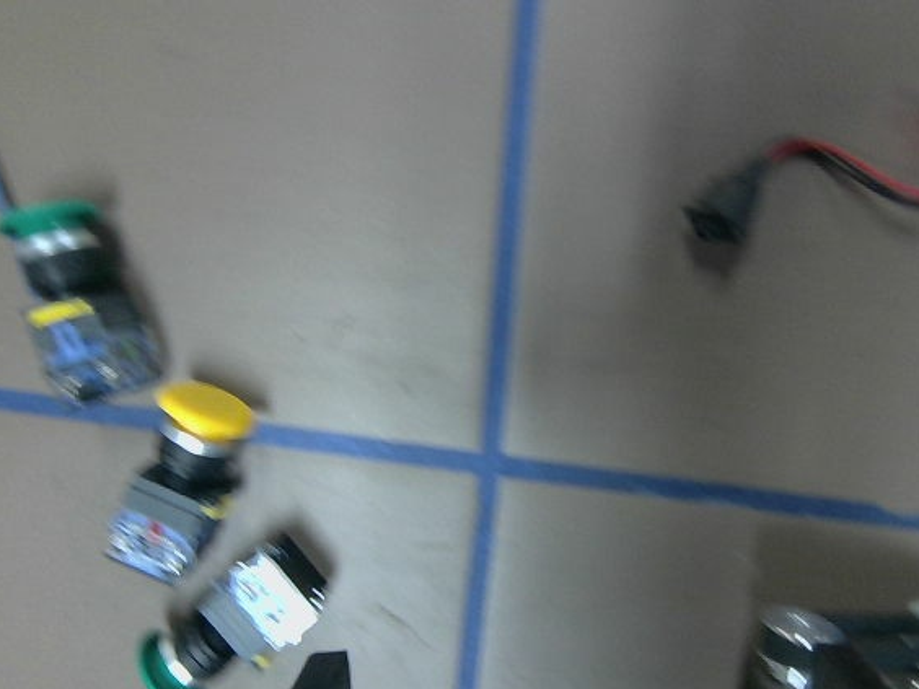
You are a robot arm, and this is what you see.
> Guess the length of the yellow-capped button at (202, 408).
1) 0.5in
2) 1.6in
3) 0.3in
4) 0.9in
2
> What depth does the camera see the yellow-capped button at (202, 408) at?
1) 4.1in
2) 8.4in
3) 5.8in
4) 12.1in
4
